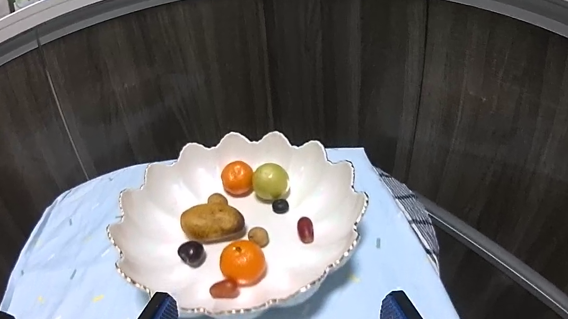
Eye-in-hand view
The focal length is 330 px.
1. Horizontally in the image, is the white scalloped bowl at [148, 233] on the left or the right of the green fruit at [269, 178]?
left
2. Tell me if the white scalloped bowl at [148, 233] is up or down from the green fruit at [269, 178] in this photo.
down
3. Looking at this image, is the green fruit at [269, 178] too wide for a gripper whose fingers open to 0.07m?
no
